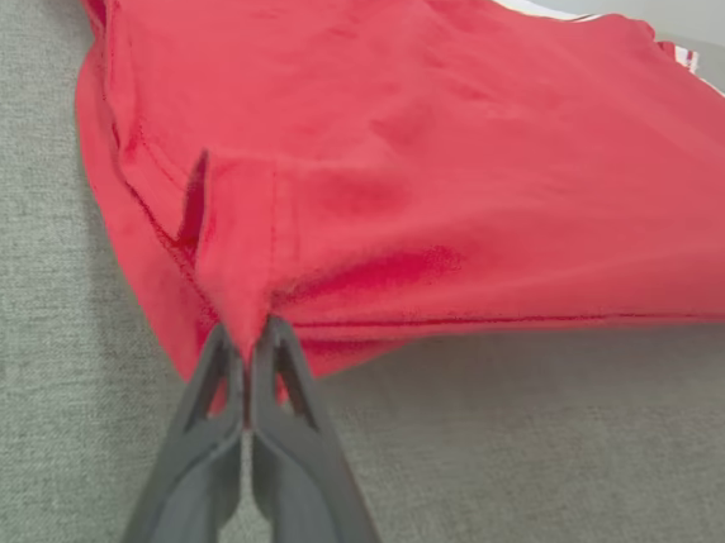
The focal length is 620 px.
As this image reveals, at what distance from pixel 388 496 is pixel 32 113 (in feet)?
0.564

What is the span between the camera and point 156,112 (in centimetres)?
21.7

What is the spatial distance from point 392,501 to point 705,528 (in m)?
0.105

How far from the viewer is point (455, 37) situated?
0.350 meters

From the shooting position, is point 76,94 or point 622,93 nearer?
point 76,94

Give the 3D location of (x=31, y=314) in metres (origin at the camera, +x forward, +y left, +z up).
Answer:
(0.150, 0.087, -0.011)

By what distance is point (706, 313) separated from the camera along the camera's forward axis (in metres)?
0.244

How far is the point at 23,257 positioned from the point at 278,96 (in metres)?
0.127

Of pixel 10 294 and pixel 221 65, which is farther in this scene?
pixel 221 65

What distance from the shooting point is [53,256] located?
0.164m

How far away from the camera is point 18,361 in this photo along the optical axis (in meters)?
0.141

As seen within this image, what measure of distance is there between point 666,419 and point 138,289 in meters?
0.177

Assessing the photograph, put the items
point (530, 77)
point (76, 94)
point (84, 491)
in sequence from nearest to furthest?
point (84, 491) → point (76, 94) → point (530, 77)

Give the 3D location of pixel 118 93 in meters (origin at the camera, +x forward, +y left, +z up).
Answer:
(0.209, 0.085, 0.063)

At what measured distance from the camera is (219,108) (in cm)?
23.1

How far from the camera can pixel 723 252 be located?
264 millimetres

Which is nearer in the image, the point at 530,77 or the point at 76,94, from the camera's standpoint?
the point at 76,94

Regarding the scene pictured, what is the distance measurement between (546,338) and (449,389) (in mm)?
51

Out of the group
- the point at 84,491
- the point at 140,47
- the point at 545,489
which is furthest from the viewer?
the point at 140,47

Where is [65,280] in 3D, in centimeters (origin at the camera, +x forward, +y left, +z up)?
(16.0, 8.2, -0.2)

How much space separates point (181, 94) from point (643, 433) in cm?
20.0

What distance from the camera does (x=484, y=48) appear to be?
352 mm

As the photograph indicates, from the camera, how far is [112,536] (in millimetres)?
125
